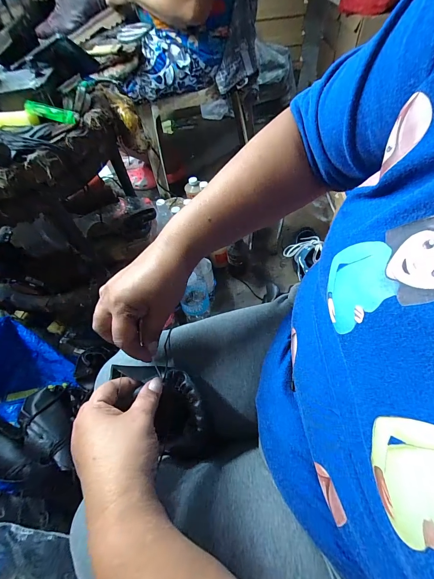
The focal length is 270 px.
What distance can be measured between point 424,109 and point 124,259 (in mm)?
564

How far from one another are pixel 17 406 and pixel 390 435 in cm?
79.0

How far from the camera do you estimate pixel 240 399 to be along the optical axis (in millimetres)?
312

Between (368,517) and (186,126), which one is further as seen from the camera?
(186,126)

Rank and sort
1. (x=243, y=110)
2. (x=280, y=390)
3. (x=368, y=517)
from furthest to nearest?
(x=243, y=110)
(x=280, y=390)
(x=368, y=517)

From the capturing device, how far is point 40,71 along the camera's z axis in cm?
44.8

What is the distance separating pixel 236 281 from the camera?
35.47 inches

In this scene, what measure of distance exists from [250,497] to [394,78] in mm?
349

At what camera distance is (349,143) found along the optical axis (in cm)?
21.8

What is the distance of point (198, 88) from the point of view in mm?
826

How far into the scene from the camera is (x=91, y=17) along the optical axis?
0.792m

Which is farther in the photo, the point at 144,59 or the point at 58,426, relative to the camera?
the point at 144,59

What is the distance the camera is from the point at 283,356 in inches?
10.87

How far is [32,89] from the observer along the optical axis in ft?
1.401

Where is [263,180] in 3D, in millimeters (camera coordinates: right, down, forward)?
(46, -106, 264)

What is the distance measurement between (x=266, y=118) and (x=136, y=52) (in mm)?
923

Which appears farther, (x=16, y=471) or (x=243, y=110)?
(x=243, y=110)

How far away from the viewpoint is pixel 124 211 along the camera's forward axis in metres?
0.699

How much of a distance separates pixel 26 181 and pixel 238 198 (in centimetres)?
31.3

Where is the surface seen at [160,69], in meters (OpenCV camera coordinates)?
(-0.157, -0.615, 0.754)

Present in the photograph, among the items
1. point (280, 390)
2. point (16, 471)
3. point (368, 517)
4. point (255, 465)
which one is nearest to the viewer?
point (368, 517)

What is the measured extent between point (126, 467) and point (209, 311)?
0.646m

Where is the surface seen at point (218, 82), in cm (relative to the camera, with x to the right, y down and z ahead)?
(0.5, -63.0, 82.2)
